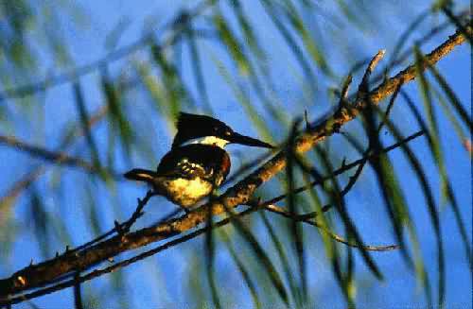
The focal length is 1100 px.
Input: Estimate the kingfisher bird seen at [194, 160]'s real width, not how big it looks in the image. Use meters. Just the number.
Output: 0.079
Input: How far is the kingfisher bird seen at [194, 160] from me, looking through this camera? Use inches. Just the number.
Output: 45.4
